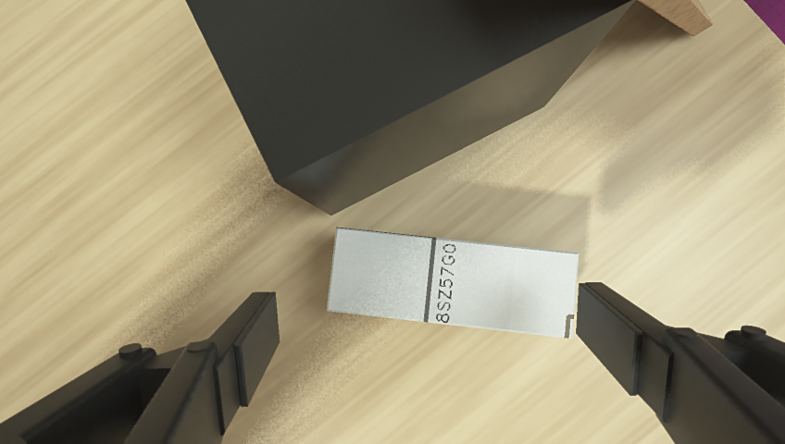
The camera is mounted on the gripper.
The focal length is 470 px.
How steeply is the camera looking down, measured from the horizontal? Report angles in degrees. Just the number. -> 85
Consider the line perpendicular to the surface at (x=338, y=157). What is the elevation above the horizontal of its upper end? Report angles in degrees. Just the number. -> 0
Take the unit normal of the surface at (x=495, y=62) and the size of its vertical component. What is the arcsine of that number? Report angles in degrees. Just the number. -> 89
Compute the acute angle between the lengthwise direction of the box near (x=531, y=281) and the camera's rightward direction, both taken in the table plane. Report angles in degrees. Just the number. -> 6
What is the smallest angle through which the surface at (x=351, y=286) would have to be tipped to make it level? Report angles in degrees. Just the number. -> 0
